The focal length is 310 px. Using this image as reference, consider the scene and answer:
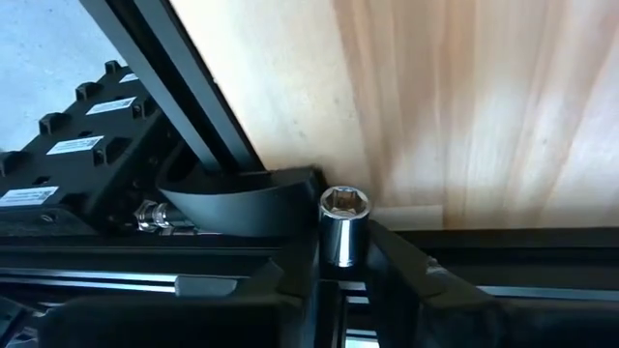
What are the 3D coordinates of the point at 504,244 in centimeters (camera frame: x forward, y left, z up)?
(10.3, -6.5, -2.3)

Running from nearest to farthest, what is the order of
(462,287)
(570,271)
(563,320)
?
(563,320) < (462,287) < (570,271)

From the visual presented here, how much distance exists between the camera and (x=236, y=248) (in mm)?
104

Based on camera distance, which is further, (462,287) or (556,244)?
(556,244)

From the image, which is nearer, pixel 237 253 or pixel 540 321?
pixel 540 321

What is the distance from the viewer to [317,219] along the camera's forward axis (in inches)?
4.00

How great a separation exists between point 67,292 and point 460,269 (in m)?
0.160

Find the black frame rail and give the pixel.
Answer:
(222, 154)

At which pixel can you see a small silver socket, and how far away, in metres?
(344, 227), 0.095 metres

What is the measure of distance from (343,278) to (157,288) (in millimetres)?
68

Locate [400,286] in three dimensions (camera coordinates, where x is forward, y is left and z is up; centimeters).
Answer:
(6.7, -1.9, -2.4)

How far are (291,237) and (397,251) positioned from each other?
3.5 cm

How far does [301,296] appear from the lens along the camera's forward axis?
0.057 m

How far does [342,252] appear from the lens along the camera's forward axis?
9.9cm

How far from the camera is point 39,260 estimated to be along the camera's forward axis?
0.128 metres

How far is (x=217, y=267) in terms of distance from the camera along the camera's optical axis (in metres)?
0.103

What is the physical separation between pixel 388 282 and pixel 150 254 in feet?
0.283

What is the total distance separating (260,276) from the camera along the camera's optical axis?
0.209 feet

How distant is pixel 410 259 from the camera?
73mm
